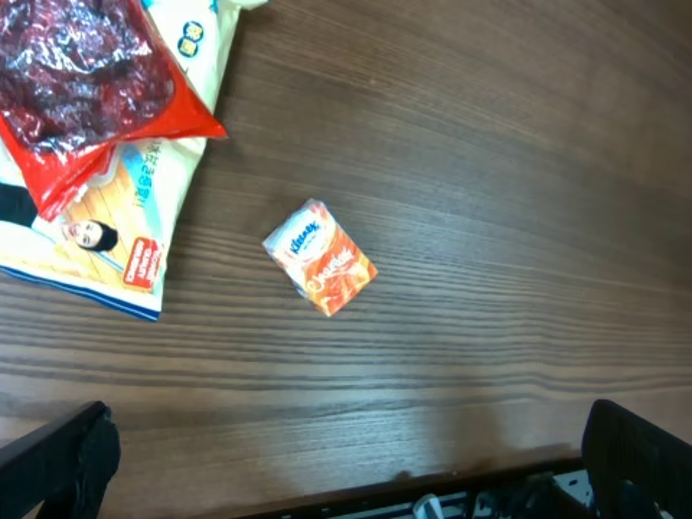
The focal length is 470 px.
Measured along the approach axis, the fingertips are short of the small orange pack by 227 mm.
Projected onto the approach axis, the distance from the fingertips to the red bag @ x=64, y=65 comes to 169 mm.
Seen from the wrist camera, the red bag sits off the gripper axis vertically, at 59 mm up.
Seen from the wrist camera, the small orange pack is offset from the fingertips by 26 mm left.
Relative to the jaws, the side-to-side position of the red bag is 135 mm left.
